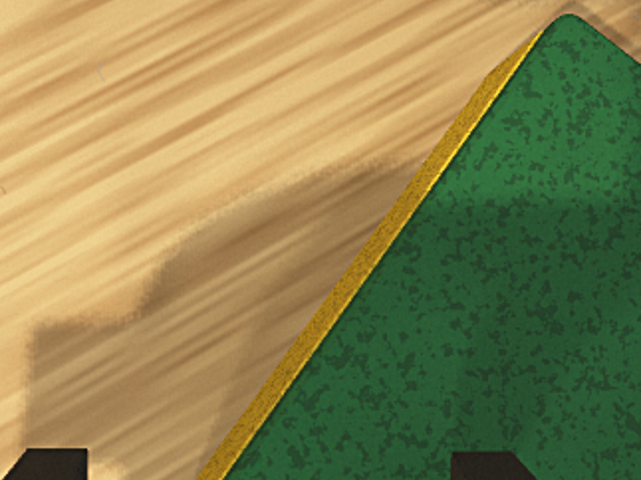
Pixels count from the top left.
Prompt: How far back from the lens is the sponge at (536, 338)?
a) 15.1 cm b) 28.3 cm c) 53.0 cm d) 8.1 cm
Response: a) 15.1 cm

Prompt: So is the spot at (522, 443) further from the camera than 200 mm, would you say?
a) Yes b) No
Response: b) No

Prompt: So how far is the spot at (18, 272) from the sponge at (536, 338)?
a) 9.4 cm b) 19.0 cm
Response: a) 9.4 cm

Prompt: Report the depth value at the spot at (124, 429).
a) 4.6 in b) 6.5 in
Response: b) 6.5 in

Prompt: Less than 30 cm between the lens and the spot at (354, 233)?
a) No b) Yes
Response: b) Yes

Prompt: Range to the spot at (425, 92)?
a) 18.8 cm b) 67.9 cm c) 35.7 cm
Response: a) 18.8 cm

